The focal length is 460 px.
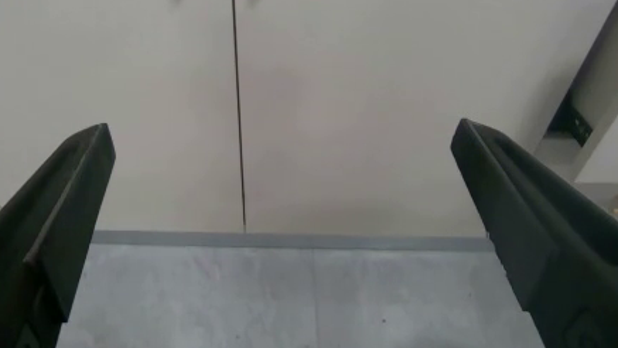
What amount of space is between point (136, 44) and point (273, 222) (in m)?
0.35

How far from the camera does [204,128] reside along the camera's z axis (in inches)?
23.19

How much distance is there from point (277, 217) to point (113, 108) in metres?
0.30

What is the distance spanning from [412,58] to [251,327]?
1.559ft

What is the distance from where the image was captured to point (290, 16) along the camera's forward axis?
1.611 feet

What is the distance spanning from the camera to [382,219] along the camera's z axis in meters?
0.74

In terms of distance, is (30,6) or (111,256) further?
(111,256)

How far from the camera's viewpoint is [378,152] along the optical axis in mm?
640

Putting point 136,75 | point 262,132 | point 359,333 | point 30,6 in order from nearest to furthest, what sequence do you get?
point 30,6
point 136,75
point 262,132
point 359,333

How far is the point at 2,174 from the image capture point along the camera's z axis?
62.0 centimetres

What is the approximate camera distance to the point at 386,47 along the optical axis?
1.731 feet

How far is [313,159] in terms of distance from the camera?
0.64 meters

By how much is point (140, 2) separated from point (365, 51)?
9.99 inches

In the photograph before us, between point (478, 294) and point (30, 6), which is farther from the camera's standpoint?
point (478, 294)

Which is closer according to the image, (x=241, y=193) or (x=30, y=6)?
(x=30, y=6)

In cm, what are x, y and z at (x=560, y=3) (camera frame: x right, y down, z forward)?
(26.2, -17.9, 50.8)

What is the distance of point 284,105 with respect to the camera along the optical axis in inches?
22.57

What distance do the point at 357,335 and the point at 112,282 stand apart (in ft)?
1.37

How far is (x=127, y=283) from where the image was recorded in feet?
2.51

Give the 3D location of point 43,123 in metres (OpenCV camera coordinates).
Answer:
(-0.348, -0.066, 0.563)

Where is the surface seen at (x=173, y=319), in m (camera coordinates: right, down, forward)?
(-0.221, 0.235, 0.734)

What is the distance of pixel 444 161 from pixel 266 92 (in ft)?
0.89

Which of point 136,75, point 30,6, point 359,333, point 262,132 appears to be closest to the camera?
point 30,6
